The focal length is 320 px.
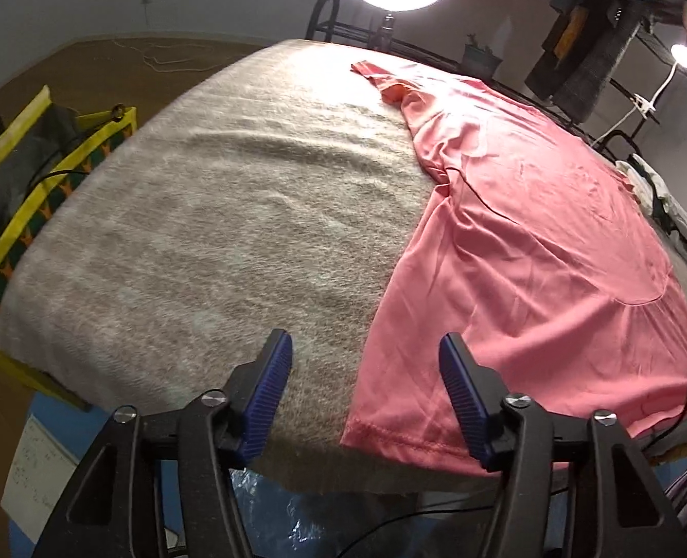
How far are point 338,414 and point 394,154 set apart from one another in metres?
0.20

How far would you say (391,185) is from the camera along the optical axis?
0.716 feet

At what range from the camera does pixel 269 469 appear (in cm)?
11.7

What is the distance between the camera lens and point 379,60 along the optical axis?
0.43m

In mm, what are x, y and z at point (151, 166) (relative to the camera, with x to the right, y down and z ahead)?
(-142, -79, 191)

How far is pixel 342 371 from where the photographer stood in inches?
5.28

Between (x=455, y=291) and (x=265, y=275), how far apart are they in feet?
0.34

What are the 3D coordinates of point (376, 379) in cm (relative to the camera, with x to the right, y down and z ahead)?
(1.4, 4.3, 13.1)

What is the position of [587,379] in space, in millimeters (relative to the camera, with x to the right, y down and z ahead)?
(150, 66, 147)

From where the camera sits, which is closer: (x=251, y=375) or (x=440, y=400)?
(x=251, y=375)

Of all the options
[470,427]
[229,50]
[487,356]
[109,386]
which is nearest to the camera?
[470,427]

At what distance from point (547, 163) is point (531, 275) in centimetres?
24.1

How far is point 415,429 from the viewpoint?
121 mm

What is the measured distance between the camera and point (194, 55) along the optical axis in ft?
3.39

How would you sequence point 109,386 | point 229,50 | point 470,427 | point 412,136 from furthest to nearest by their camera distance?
1. point 229,50
2. point 412,136
3. point 109,386
4. point 470,427

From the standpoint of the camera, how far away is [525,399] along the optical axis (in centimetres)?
7.0

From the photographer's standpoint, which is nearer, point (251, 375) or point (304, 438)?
point (251, 375)

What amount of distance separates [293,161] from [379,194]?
0.07 m

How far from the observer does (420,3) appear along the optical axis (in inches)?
16.57

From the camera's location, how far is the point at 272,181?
200 millimetres

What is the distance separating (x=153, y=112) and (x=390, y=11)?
28.63 inches

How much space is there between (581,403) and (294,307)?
17.1cm

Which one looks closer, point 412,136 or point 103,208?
point 103,208
